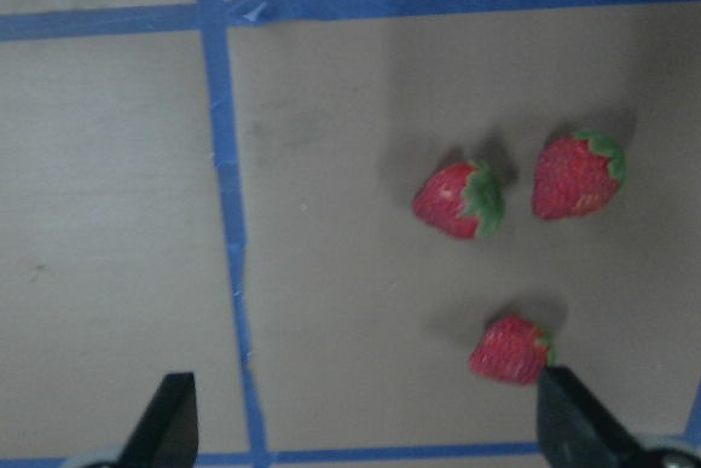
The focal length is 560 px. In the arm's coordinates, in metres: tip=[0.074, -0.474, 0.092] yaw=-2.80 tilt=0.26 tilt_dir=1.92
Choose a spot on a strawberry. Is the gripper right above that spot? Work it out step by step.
Strawberry: at (580, 166)
Going straight down, the gripper lands at: (348, 233)
Gap right in the picture ~ 0.086 m
Gap up in the picture ~ 0.038 m
Picture right, in the arm's axes = (cos(yaw), sin(yaw)) = (cos(-2.80), sin(-2.80)) = (-0.942, -0.335)
Picture up, in the arm's axes = (-sin(yaw), cos(yaw)) = (0.335, -0.942)
Move = gap right * picture right + gap up * picture up = 0.086 * (-0.942, -0.335) + 0.038 * (0.335, -0.942) = (-0.068, -0.065) m
Goal = tip + move = (0.074, -0.474) + (-0.068, -0.065) = (0.006, -0.539) m
Distance to move = sqrt((-0.068)**2 + (-0.065)**2) = 0.094 m
Lined up (within 0.02 m)? 0.094 >= 0.02, so no
